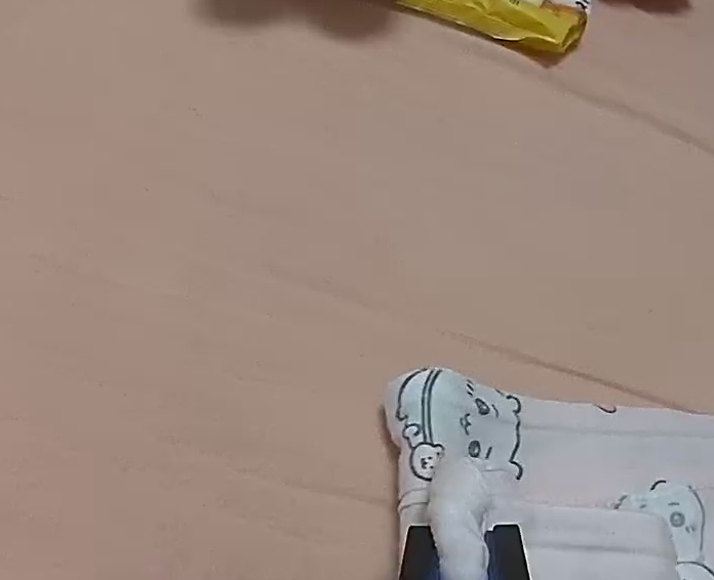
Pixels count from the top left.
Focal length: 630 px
Give the pixel coordinates of the pink bed sheet. Answer: (114, 278)
How far away does the yellow packet sit from the point where this was shot? Tell me briefly. Answer: The yellow packet sits 31.4 cm from the camera.
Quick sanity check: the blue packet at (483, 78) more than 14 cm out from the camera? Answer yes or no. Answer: This photo doesn't show any blue packet.
